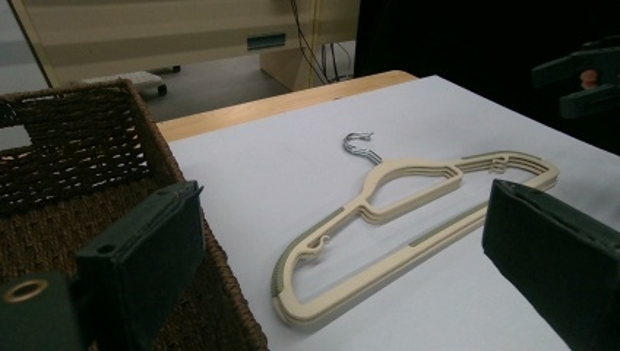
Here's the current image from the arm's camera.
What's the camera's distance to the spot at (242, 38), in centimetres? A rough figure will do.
I'd estimate 149 centimetres.
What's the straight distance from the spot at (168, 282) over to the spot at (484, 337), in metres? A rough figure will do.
About 0.27 metres, straight-line.
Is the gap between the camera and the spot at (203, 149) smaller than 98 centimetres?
Yes
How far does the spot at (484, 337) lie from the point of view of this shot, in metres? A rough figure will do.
About 0.26 metres.
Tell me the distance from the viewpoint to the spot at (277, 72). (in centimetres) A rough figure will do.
206 centimetres, roughly.
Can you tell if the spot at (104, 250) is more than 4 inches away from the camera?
No
